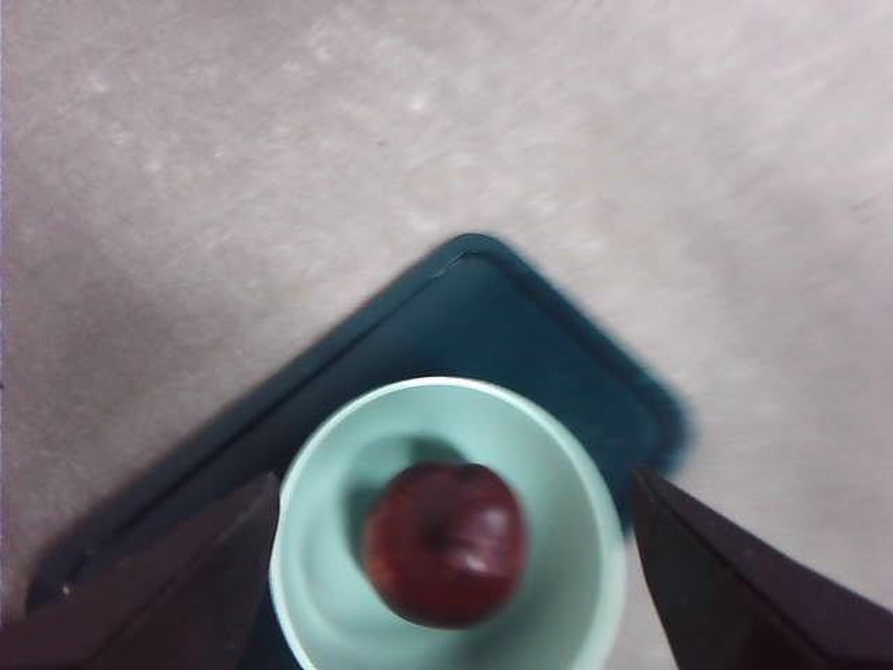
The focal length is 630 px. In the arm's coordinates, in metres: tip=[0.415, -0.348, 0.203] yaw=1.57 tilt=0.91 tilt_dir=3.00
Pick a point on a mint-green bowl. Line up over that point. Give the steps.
Mint-green bowl: pixel (571, 483)
Where the gripper would land: (402, 594)
Offset right in the picture ≈ 0.066 m
Offset up in the picture ≈ 0.041 m
Picture right, in the arm's axes = (cos(yaw), sin(yaw)) = (cos(1.57), sin(1.57)) = (0.001, 1.000)
Picture up, in the arm's axes = (-sin(yaw), cos(yaw)) = (-1.000, 0.001)
Move = offset right * picture right + offset up * picture up = 0.066 * (0.001, 1.000) + 0.041 * (-1.000, 0.001) = (-0.041, 0.066) m
Target = tip + move = (0.415, -0.348) + (-0.041, 0.066) = (0.374, -0.282) m
Distance to move = sqrt((-0.041)^2 + 0.066^2) = 0.078 m
Lined up before moving (within 0.02 m)? 0.078 >= 0.02, so no
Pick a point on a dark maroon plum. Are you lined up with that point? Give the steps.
Dark maroon plum: pixel (447, 542)
Where the gripper would land: (402, 594)
Offset right in the picture ≈ 0.014 m
Offset up in the picture ≈ 0.016 m
Picture right, in the arm's axes = (cos(yaw), sin(yaw)) = (cos(1.57), sin(1.57)) = (0.001, 1.000)
Picture up, in the arm's axes = (-sin(yaw), cos(yaw)) = (-1.000, 0.001)
Move = offset right * picture right + offset up * picture up = 0.014 * (0.001, 1.000) + 0.016 * (-1.000, 0.001) = (-0.016, 0.014) m
Target = tip + move = (0.415, -0.348) + (-0.016, 0.014) = (0.399, -0.334) m
Distance to move = sqrt((-0.016)^2 + 0.014^2) = 0.021 m
Lined up (within 0.02 m)? 0.021 >= 0.02, so no
